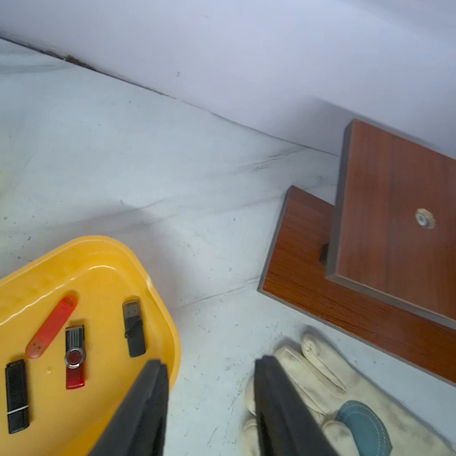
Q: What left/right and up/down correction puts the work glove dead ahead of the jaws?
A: 0.193 m right, then 0.275 m down
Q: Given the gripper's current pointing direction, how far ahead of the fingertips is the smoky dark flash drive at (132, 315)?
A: 0.175 m
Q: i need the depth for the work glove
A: 0.325 m
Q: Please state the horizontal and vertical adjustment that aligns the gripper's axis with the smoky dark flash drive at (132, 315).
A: 0.087 m left, then 0.154 m down
